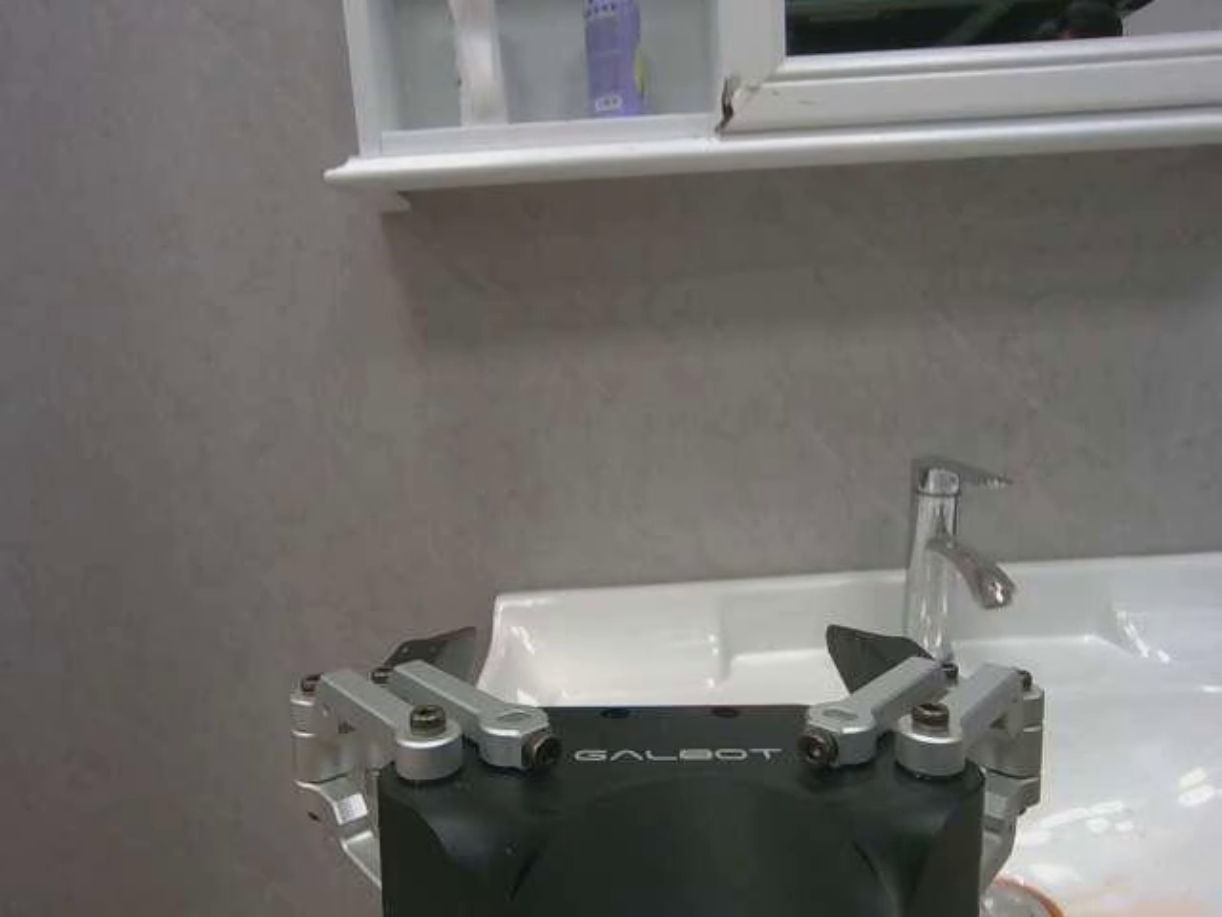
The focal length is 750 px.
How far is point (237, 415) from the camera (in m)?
0.700
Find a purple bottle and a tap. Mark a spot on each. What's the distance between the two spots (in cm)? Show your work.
Purple bottle: at (621, 37), depth ≈ 56.6 cm
Tap: at (940, 478), depth ≈ 61.6 cm
Offset across the image ≈ 42.6 cm
Depth offset = 61.6 − 56.6 = 5.0 cm
Total distance = √(offset across the image² + depth offset²) = √(42.6² + 5.0²) = 42.9 cm
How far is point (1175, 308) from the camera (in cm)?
68.6
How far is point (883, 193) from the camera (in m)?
0.665
